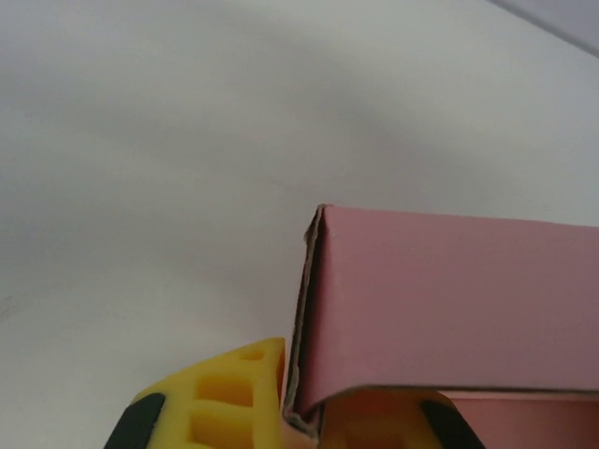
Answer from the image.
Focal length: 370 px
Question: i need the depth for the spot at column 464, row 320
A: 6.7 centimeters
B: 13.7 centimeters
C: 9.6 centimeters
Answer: A

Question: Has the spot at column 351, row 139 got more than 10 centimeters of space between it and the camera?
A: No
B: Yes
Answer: B

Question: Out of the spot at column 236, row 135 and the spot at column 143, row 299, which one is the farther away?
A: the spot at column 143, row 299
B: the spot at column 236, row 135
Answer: B

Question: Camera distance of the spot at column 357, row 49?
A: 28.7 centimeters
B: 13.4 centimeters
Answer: A

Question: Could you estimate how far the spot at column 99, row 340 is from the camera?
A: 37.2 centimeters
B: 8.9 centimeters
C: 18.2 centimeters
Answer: C

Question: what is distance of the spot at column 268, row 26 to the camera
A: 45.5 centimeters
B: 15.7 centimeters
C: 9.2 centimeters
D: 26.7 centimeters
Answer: D

